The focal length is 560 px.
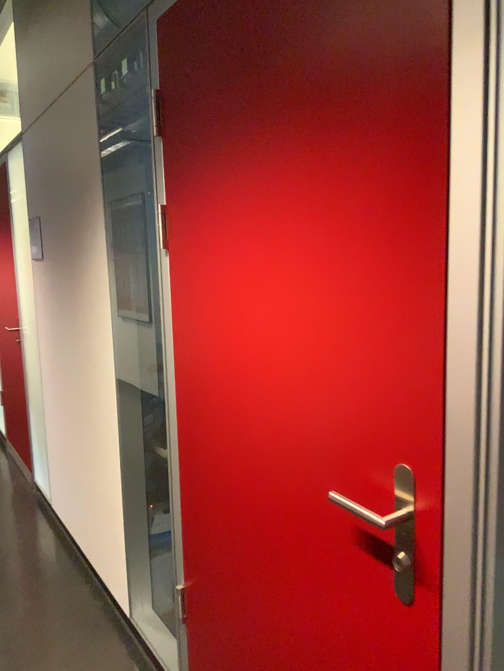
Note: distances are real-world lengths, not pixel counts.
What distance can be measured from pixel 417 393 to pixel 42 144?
2.25 metres

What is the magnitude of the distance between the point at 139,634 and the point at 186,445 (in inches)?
39.5

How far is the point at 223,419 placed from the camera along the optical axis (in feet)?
4.49

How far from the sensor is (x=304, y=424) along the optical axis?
1.10 meters

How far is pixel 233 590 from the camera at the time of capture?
1.41 metres

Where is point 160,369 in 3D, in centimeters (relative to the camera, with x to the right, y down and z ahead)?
(-34, 15, 206)

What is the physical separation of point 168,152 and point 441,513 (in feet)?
3.64

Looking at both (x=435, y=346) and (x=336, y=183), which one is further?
(x=336, y=183)

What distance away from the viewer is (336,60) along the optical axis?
0.92 metres

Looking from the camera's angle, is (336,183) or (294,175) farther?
(294,175)

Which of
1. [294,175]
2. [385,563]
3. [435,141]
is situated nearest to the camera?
[435,141]

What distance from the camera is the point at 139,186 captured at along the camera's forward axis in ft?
6.57

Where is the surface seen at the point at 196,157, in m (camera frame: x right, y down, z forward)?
(-0.13, -0.42, 1.36)

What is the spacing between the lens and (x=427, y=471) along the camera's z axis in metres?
0.84

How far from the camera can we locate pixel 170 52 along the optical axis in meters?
1.44

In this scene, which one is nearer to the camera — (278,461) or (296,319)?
(296,319)

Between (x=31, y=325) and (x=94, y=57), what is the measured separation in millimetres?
1948

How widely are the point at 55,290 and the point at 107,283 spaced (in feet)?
2.49

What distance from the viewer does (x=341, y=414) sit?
101 centimetres

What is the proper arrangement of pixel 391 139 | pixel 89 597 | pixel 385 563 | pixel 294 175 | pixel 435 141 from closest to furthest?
pixel 435 141, pixel 391 139, pixel 385 563, pixel 294 175, pixel 89 597

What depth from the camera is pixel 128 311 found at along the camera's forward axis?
6.74 ft

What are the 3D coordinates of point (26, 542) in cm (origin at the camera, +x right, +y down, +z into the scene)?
(-117, 112, 290)

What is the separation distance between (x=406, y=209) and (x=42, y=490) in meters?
3.18
